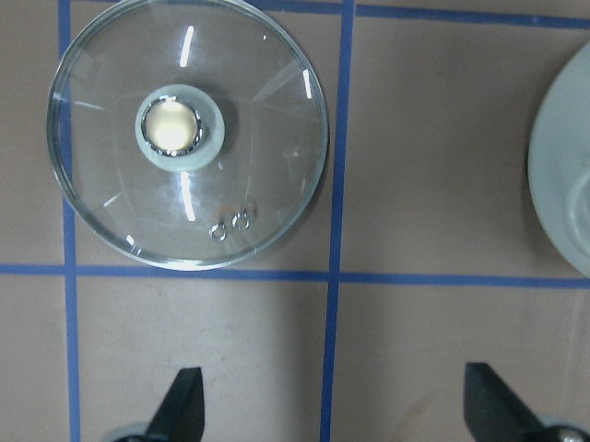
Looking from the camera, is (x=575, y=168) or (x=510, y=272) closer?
(x=575, y=168)

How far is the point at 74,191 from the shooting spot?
0.38 meters

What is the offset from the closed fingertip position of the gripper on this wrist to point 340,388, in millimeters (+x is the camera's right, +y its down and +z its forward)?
(28, 103, 249)

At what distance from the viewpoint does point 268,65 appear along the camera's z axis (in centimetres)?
36.9

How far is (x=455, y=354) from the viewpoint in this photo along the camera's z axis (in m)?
0.41

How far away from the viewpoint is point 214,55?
14.41 inches

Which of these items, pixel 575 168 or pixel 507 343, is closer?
pixel 575 168

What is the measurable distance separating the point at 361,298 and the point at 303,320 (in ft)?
0.19

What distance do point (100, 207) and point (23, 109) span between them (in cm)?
10.5

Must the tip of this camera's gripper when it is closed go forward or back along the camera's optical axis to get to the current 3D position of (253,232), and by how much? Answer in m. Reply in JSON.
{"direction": "forward", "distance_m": 0.227}

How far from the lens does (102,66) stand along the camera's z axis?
0.36 metres

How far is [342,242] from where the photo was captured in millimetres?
392

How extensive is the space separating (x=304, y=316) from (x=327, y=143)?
0.16 meters

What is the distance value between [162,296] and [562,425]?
41.4 cm

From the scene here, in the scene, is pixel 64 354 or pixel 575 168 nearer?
pixel 575 168

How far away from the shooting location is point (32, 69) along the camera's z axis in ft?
1.19

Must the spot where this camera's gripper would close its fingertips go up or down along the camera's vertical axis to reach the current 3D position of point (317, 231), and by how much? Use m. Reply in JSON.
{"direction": "up", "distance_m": 0.048}

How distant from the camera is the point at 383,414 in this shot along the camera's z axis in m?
0.41

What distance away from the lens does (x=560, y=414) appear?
0.42 m

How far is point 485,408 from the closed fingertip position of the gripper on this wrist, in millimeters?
55

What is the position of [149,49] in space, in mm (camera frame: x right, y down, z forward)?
(-127, -146, 363)

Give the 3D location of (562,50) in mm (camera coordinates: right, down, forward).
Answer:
(234, -151, 377)

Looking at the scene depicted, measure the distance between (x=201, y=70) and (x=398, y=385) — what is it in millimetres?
344

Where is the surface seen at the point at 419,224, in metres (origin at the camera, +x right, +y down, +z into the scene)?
(0.111, 0.004, 0.392)

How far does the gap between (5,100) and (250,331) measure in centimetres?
29.4
